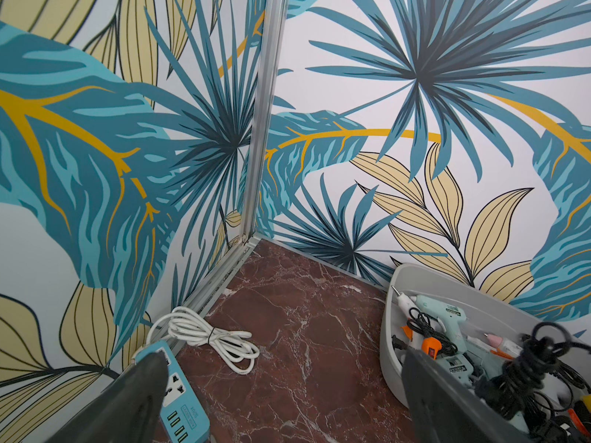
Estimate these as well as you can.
Report the depth value at the blue power strip at pixel [183, 402]. Answer in millimeters. Roughly is fine. Leave out the unit.
361

Report the depth value at point [362, 275]. Answer in millimeters. Roughly is fine. Leave out the unit.
730

Report the depth value at point [181, 154]. Answer in millimeters. Roughly is fine. Leave out the unit.
384

Report the depth value at point [87, 350]. Answer in millimeters. Roughly is fine. Leave out the unit.
337

Report the depth value at point [301, 319]. Answer in millimeters. Roughly is fine. Leave out the unit.
553

Report the depth value at point [524, 325]. Answer in millimeters. Roughly is fine. Leave out the unit.
609

camera to point [173, 420] distance pls
Answer in millimeters. Roughly is fine. Leave out the unit.
341

What depth would a depth sensor at the camera report for point [574, 305] in millimeters? Roughly is fine. Leave out the unit.
592

